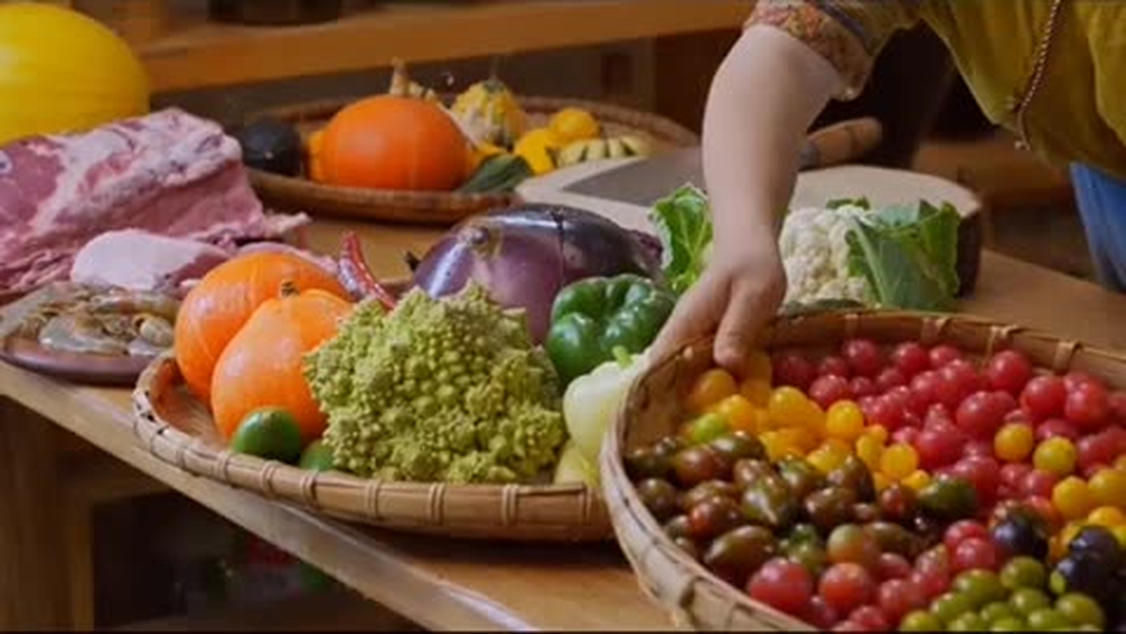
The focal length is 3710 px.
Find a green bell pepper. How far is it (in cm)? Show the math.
Location: (604, 322)
Edges: (547, 351), (669, 292)
Span in pixels = sqrt((669 - 547)^2 + (351 - 292)^2) = 136 px
Physical span ≈ 9.5 cm
Distance = focal length * physical span / span in pixels = 3710 * 9.5 / 136 = 259.2 cm
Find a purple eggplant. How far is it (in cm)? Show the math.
Location: (533, 257)
Edges: (416, 266), (658, 252)
Span in pixels = sqrt((658 - 416)^2 + (266 - 252)^2) = 242 px
Physical span ≈ 18.1 cm
Distance = focal length * physical span / span in pixels = 3710 * 18.1 / 242 = 277.5 cm
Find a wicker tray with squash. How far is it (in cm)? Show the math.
Location: (435, 149)
Edges: (247, 163), (693, 135)
Span in pixels = sqrt((693 - 247)^2 + (163 - 135)^2) = 447 px
Physical span ≈ 41.5 cm
Distance = focal length * physical span / span in pixels = 3710 * 41.5 / 447 = 344.4 cm
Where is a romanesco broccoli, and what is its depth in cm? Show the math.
Location: (439, 393)
Edges: (306, 372), (561, 414)
Span in pixels = sqrt((561 - 306)^2 + (414 - 372)^2) = 258 px
Physical span ≈ 17.7 cm
Distance = focal length * physical span / span in pixels = 3710 * 17.7 / 258 = 254.5 cm
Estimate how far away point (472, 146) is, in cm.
350.7
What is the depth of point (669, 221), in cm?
292.7
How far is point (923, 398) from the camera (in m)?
2.507
